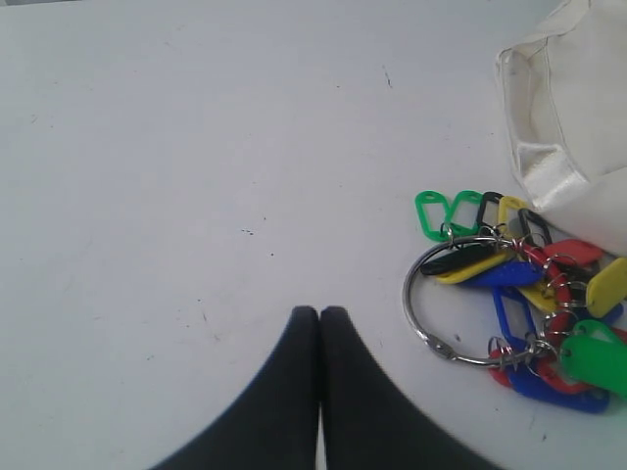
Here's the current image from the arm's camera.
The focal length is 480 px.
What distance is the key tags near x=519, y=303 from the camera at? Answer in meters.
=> 0.27 m.
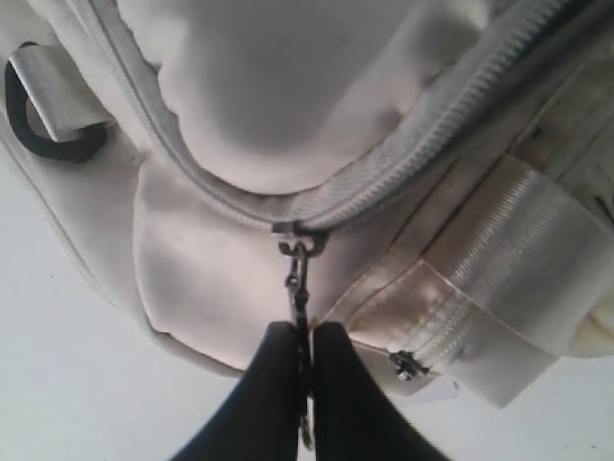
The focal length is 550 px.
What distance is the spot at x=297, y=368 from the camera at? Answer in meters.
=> 0.10 m.
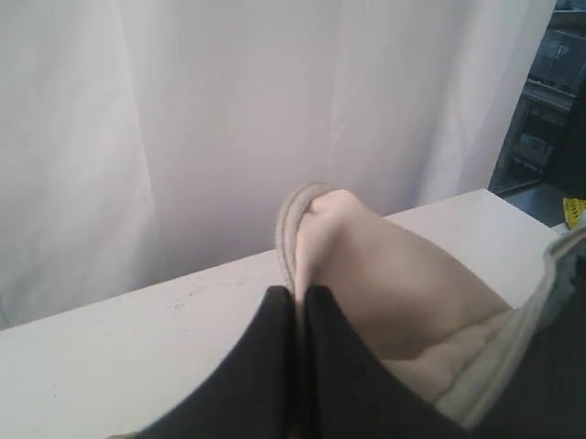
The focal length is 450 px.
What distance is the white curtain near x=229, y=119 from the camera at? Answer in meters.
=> 0.52 m.
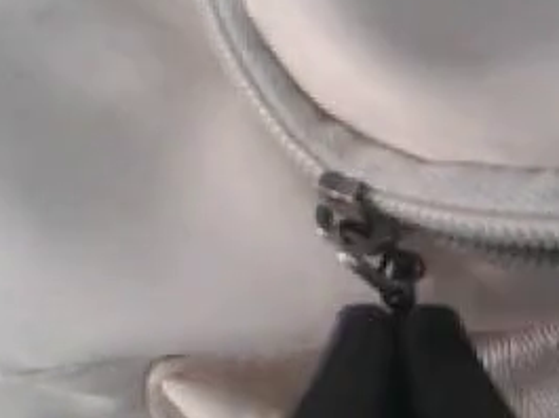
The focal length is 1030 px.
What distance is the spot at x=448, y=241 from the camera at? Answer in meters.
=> 0.13 m.
